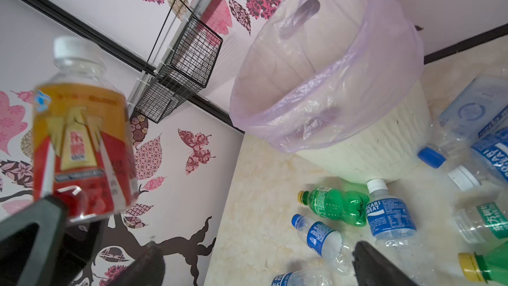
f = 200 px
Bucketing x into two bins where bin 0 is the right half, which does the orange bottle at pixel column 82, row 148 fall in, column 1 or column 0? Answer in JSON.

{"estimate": "column 1"}

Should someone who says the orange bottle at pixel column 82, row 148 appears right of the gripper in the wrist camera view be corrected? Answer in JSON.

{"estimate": "yes"}

